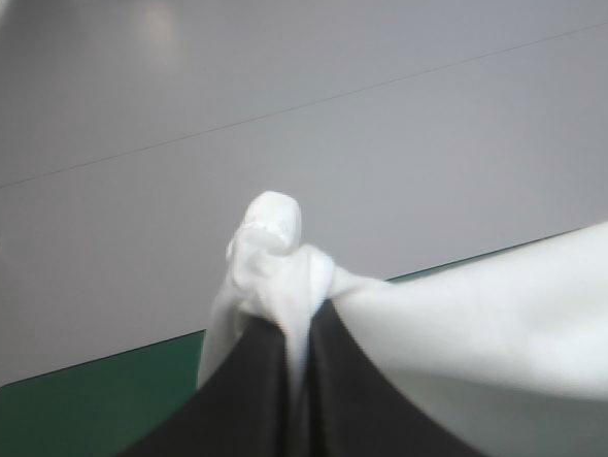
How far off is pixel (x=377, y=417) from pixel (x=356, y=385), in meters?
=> Roughly 0.009 m.
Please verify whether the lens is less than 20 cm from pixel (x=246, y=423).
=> Yes.
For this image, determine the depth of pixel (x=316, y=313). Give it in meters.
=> Roughly 0.106 m.
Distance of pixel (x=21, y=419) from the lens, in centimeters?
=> Roughly 58.2 cm.
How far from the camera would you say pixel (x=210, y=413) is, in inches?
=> Roughly 2.9 in.
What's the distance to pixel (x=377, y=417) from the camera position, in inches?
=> Roughly 2.8 in.
